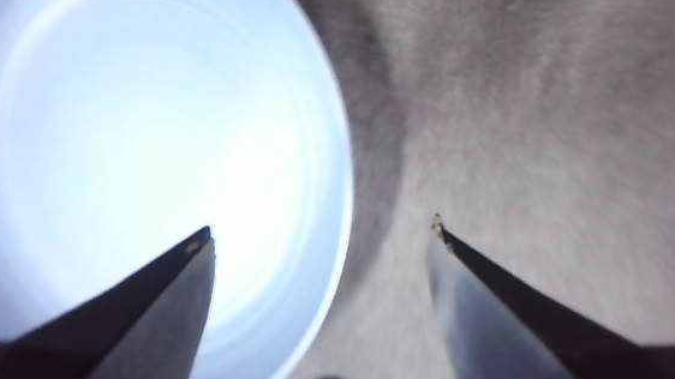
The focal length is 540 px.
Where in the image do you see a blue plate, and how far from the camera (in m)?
(108, 138), 0.226 m
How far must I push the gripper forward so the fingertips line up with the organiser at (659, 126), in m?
No organiser in this image.
